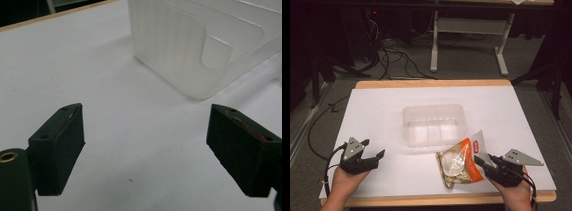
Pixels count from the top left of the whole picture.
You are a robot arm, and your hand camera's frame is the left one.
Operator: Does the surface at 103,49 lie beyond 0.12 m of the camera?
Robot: yes
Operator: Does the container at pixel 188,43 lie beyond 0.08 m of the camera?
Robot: yes
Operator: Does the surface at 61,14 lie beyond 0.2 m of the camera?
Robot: yes
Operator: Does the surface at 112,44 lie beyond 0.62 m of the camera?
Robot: no
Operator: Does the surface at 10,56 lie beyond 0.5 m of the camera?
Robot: no
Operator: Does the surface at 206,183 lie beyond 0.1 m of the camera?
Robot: yes
